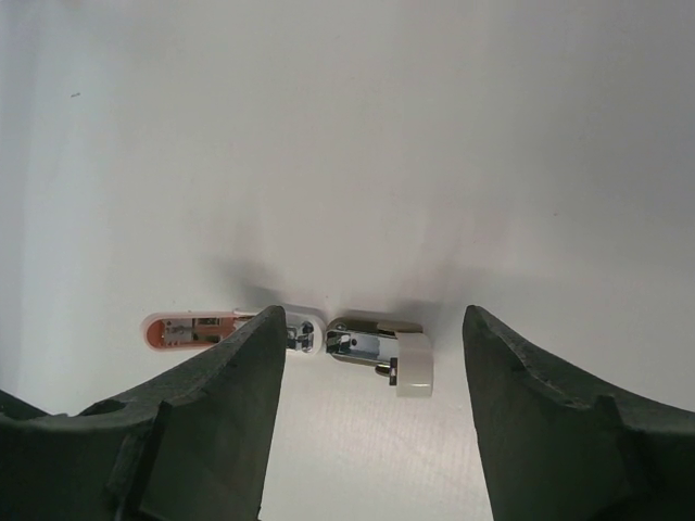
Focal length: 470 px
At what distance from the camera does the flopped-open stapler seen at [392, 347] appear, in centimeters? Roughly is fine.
About 25 cm from the camera.
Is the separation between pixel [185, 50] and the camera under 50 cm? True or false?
true
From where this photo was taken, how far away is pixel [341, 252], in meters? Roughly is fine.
About 0.29 m from the camera.
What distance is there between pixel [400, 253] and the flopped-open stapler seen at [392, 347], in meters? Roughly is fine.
Just about 0.06 m.
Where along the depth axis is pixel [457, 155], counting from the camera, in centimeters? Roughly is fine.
I'd say 26 cm.
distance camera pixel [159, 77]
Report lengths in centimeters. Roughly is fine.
Around 39 cm.
